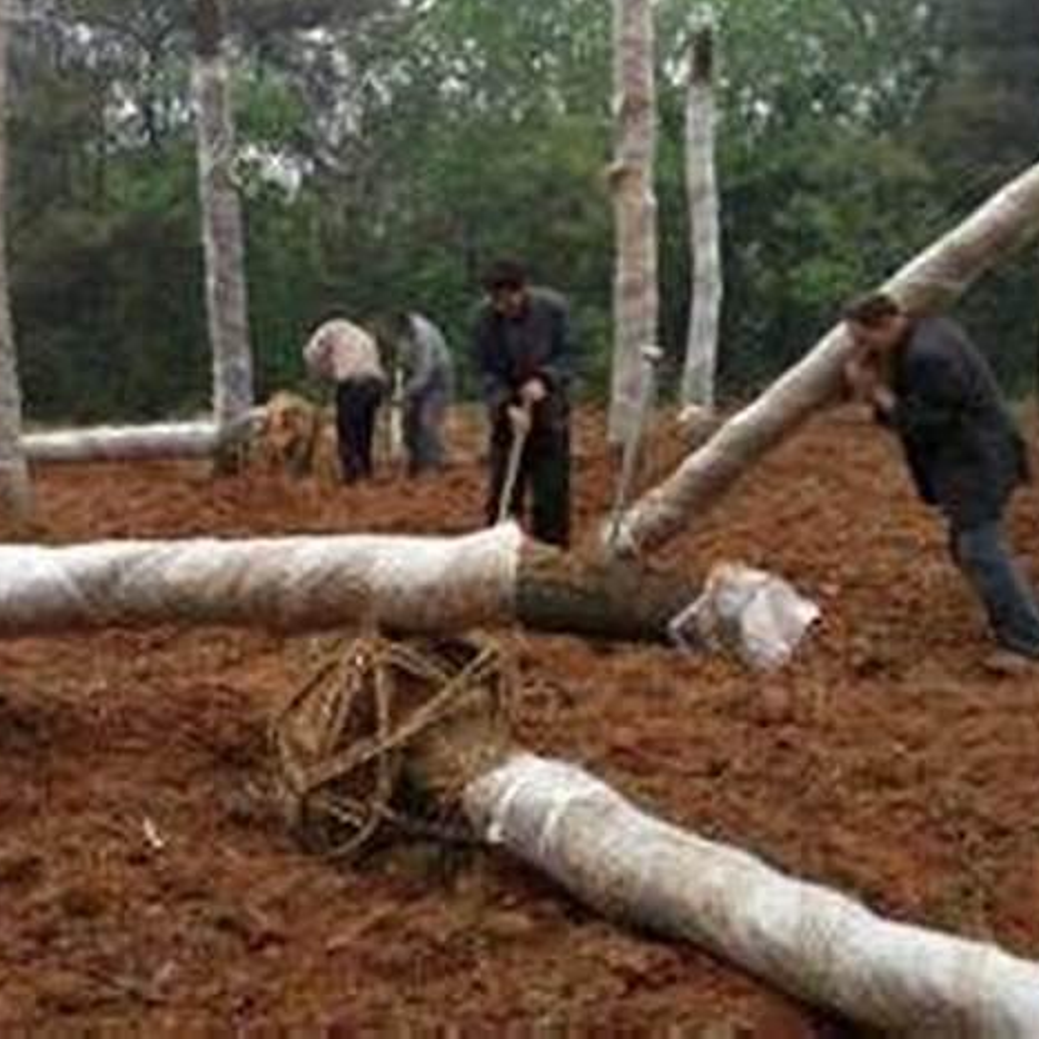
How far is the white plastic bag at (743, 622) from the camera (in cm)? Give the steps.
Opposite edges: (701, 588), (793, 657)
Physical size ≈ 25.3 cm
Apparent size = sqrt((793 - 701)^2 + (657 - 588)^2) = 115 px
Focal length ≈ 2690 px
Depth = focal length * physical size / apparent size = 2690 * 25.3 / 115 = 591.8 cm
